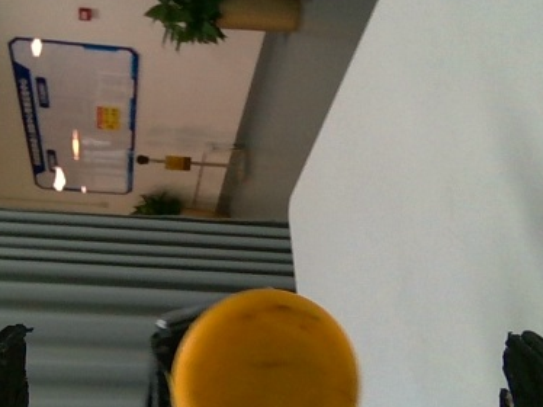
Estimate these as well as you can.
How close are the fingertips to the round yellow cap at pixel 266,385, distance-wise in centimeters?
~2.8 cm
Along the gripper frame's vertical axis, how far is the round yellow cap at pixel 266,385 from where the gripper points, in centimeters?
down: 2.4 cm
